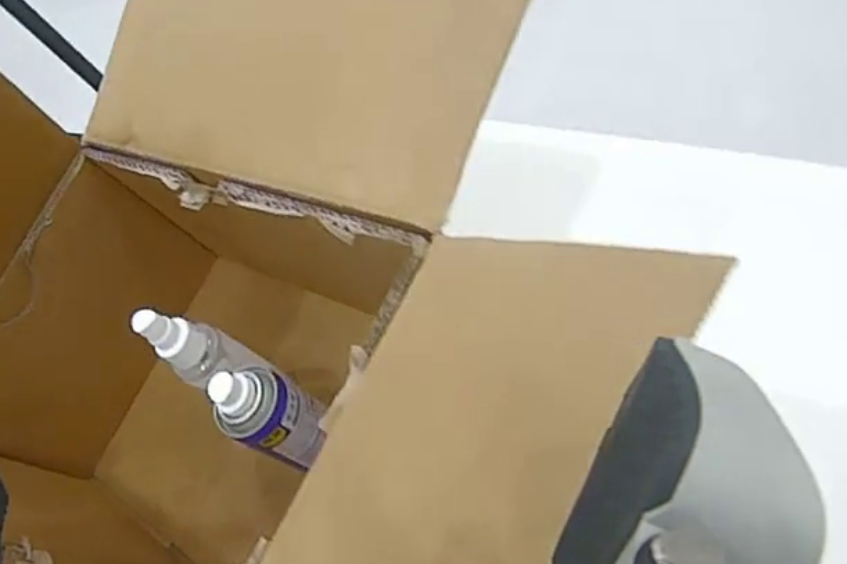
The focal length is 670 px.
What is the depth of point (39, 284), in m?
0.459
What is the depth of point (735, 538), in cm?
7.5
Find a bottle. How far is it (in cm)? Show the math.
Position in the image: (261, 410)
Edges: (248, 446), (284, 376)
Span in pixels = √((284 - 248)² + (446 - 376)²) = 79 px
Physical span ≈ 4.3 cm
Distance = focal length × physical span / span in pixels = 670 × 4.3 / 79 = 36.5 cm
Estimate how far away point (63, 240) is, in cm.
46.2
